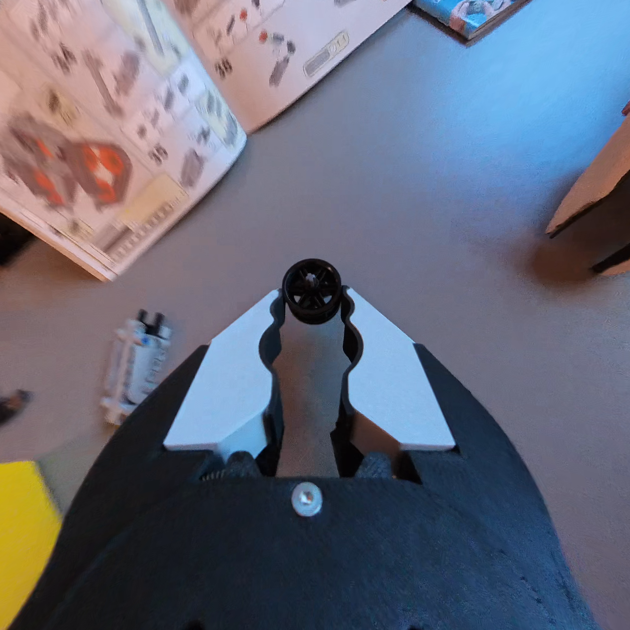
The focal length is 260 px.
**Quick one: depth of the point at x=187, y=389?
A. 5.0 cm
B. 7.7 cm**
B.

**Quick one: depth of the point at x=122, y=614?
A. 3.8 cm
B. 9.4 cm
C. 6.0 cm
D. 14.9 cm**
A.

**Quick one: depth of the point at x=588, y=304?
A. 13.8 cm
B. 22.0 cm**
A.

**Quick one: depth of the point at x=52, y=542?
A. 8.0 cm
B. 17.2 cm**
B.

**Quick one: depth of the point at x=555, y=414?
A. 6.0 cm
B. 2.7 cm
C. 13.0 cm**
C.

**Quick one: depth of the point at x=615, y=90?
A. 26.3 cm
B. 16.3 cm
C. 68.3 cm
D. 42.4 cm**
B.

